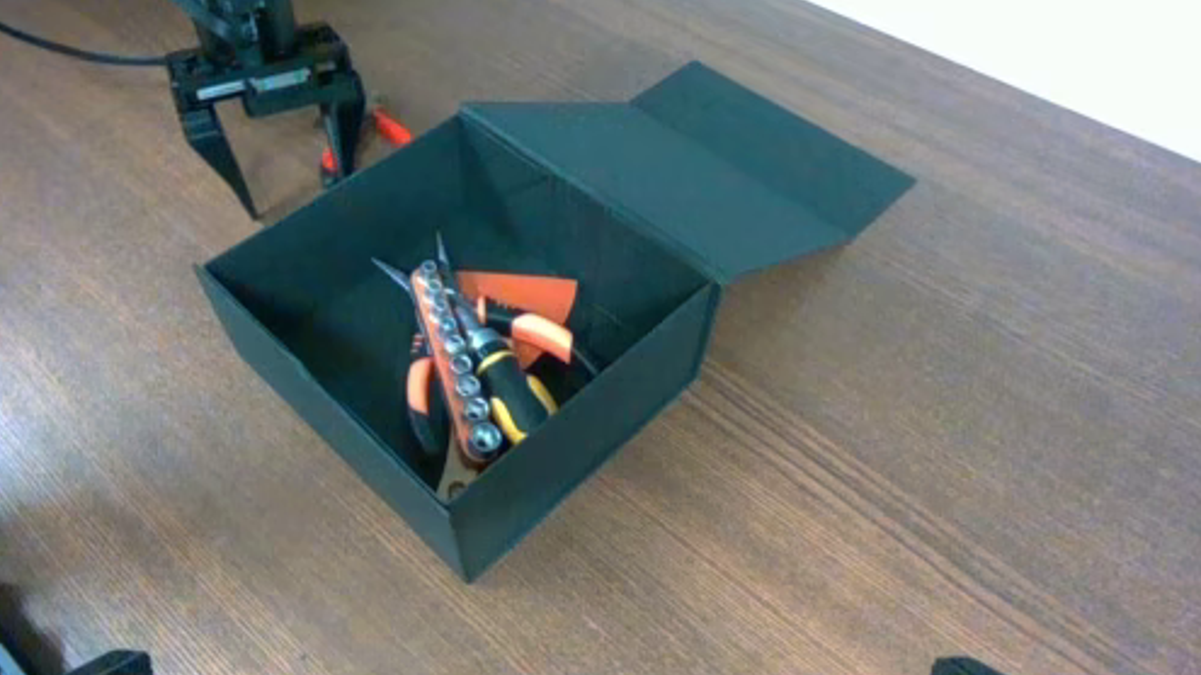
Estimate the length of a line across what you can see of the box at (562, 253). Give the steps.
Physical size ≈ 21.2 cm
Edges: (444, 122), (683, 387)
Size in pixels = √((683 − 444)² + (387 − 122)²) = 357 px
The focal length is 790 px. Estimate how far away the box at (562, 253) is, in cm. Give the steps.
Distance from the camera = focal length × physical size ÷ size in pixels = 790 × 21.2 ÷ 357 = 46.9 cm
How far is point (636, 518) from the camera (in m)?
0.412
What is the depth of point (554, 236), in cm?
47.7
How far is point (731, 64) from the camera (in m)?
0.633
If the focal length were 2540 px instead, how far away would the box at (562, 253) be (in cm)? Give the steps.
Distance from the camera = focal length × physical size ÷ size in pixels = 2540 × 21.2 ÷ 357 = 150.8 cm
